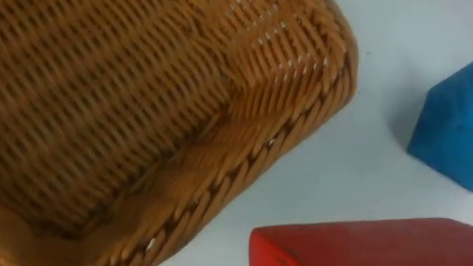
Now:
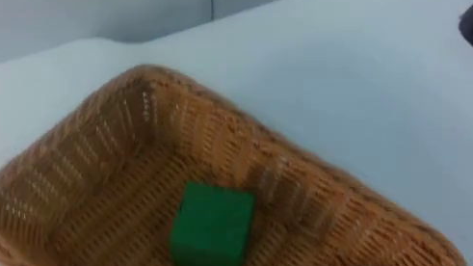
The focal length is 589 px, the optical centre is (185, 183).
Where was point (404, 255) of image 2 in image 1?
[282, 31]
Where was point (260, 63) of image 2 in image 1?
out of view
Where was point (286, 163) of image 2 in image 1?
out of view
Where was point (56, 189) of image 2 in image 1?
out of view
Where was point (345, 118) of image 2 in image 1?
out of view
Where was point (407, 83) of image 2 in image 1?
out of view
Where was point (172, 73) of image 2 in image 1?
out of view
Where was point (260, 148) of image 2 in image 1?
out of view
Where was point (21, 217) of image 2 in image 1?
out of view
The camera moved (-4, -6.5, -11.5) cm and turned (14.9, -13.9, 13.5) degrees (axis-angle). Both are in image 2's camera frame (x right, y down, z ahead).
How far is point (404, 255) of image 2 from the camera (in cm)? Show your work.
Same point in image 1: (282, 31)
Lens distortion: small
Without the rotation = (282, 31) rotated by (-14.9, 13.9, -13.5) degrees = (408, 146)
Disparity in y = 146 - 255 = -109 px
Pixels from centre = 146 - 183 = -37 px
Depth = (focal length × move down - pixels from centre × move ahead) / disparity = (589 × (-6.5) - (-37) × (-11.5)) / (-109) = (-3828.5 - 425.5) / (-109) = -4254 / (-109) = 39.0 cm
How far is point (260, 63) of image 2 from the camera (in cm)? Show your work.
Same point in image 1: out of view, so can't triangulate
Depth ≈ 54.6 cm
